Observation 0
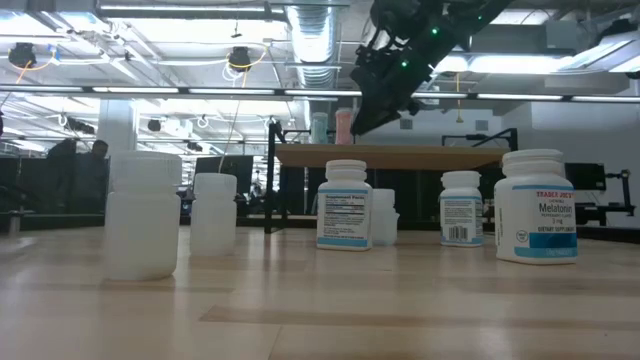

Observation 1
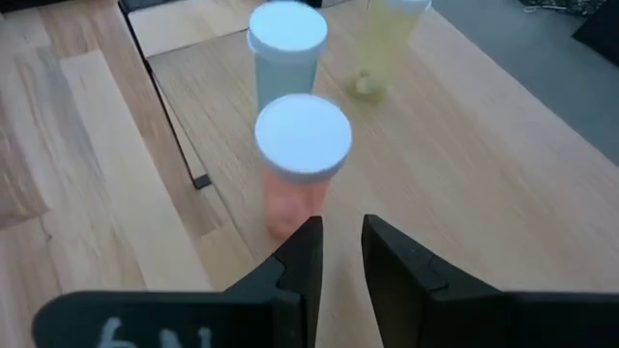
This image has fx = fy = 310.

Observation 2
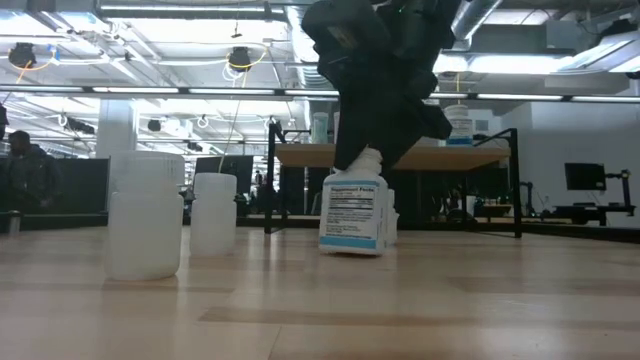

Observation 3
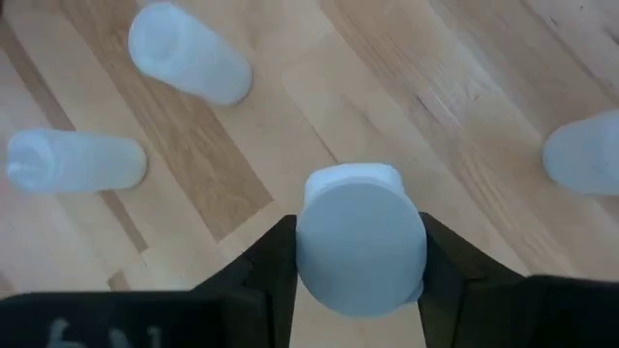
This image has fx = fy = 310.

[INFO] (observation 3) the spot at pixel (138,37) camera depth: 133 millimetres
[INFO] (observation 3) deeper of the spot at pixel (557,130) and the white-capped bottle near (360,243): the spot at pixel (557,130)
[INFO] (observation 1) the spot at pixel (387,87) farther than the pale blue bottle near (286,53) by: 73 millimetres
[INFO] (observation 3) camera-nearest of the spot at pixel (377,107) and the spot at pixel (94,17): the spot at pixel (377,107)
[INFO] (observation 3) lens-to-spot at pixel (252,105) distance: 187 millimetres
